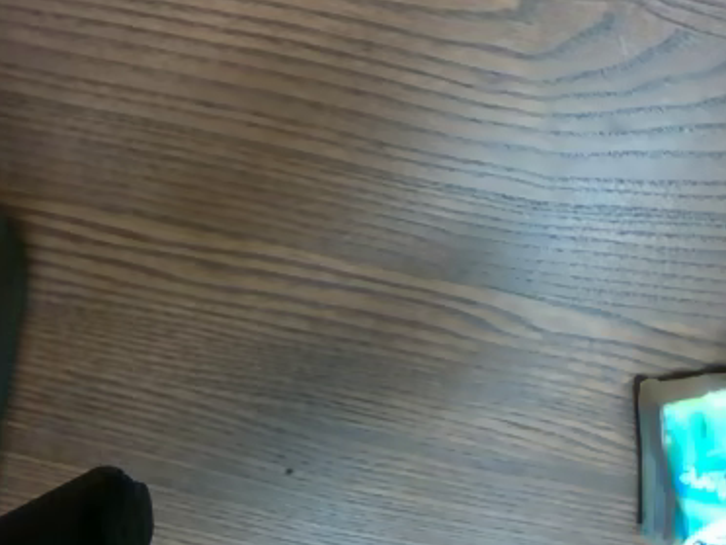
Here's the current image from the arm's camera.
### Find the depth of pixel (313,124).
Close to 264 mm.

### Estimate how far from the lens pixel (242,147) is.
It's 268 mm away.

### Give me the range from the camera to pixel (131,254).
Pixel (131,254) sits about 279 mm away.

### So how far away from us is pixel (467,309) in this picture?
It's about 267 mm away.

